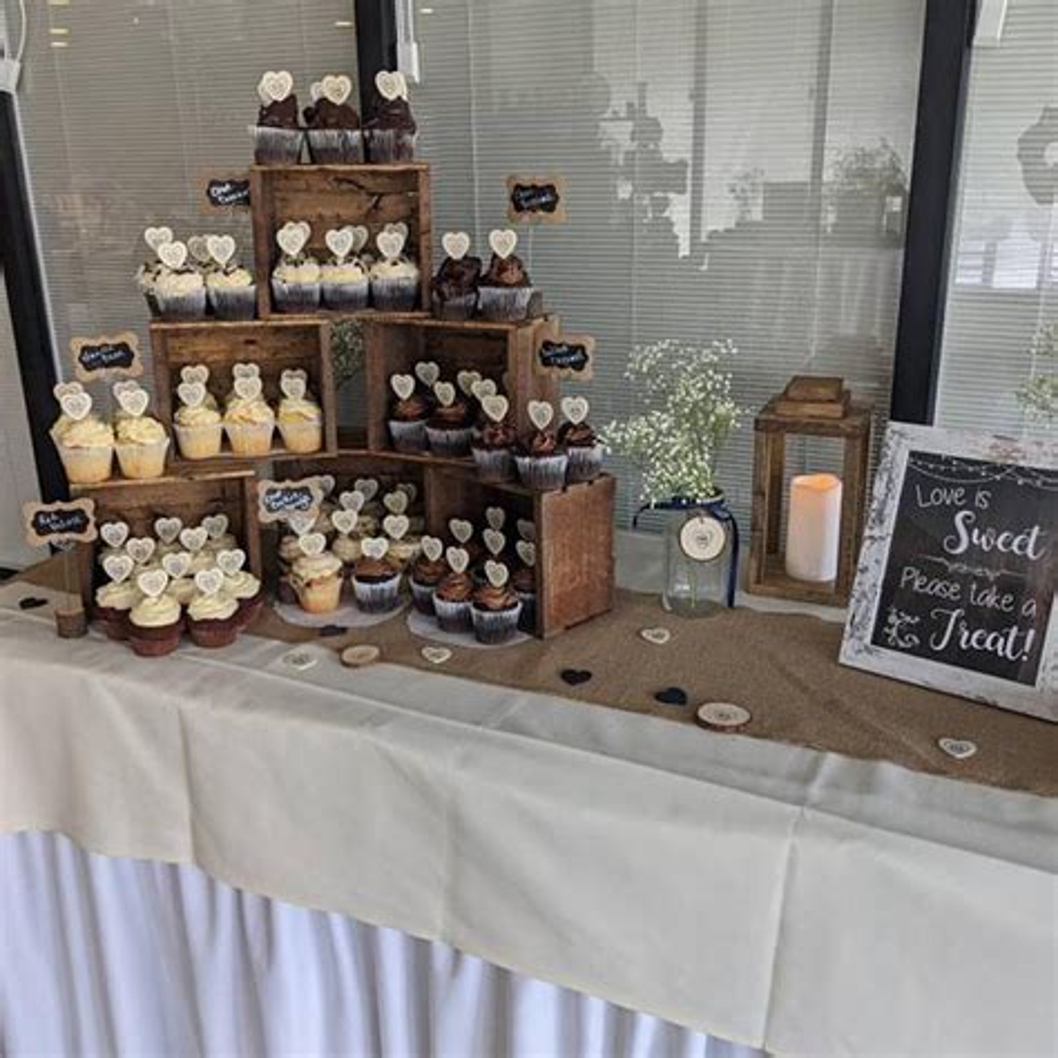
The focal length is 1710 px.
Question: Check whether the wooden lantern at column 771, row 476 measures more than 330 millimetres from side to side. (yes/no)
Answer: no

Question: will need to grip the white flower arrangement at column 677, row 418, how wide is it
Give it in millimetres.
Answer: I'd estimate 223 millimetres.

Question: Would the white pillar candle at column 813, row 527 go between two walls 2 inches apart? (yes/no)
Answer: no

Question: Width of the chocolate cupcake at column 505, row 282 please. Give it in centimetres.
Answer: Maybe 6.8 centimetres.

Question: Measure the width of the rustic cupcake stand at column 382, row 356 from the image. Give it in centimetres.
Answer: Roughly 72.7 centimetres.

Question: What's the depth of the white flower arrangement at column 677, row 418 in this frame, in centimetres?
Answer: The camera is 241.8 centimetres from the white flower arrangement at column 677, row 418.

